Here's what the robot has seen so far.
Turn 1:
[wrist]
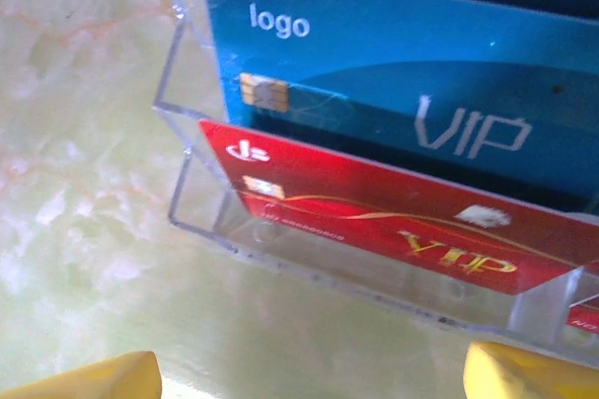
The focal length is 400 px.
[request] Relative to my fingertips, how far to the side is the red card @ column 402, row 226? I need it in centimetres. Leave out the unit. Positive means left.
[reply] -2.2
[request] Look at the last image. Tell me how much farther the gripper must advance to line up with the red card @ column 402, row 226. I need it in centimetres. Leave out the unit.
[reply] 1.6
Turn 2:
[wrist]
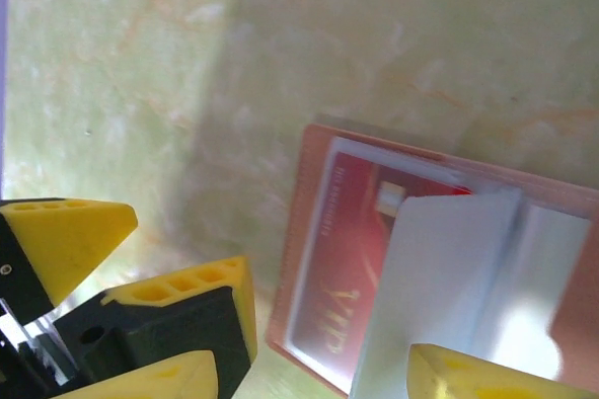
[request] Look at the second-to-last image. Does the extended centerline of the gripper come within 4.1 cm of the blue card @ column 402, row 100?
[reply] No
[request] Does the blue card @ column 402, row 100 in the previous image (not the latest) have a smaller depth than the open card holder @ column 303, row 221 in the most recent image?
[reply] Yes
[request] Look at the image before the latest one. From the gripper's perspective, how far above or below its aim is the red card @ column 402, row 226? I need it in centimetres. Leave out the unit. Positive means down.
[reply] -2.9
